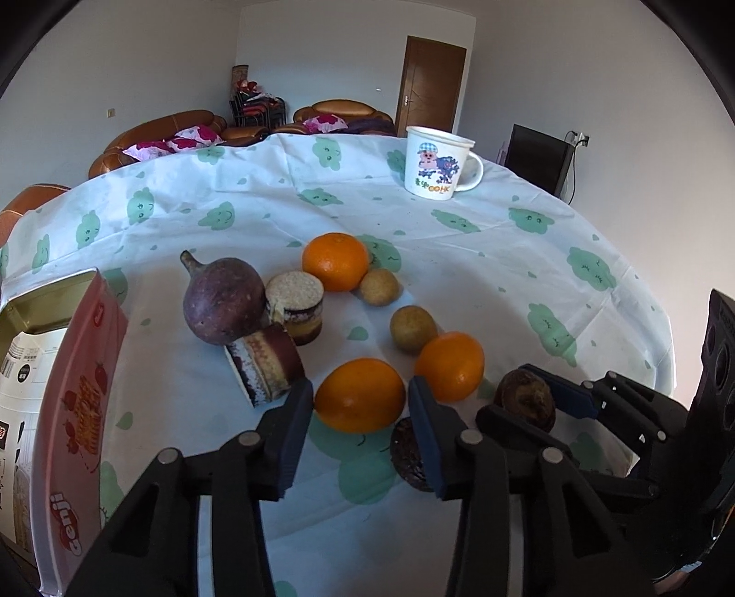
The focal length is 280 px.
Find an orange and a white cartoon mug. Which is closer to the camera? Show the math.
Orange: pixel (361, 397), depth ~ 11.0 cm
White cartoon mug: pixel (437, 156), depth ~ 32.2 cm
Compare the depths: 11.0 < 32.2
Closer: orange
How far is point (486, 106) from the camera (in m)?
2.50
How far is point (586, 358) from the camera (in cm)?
17.4
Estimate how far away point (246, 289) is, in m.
0.14
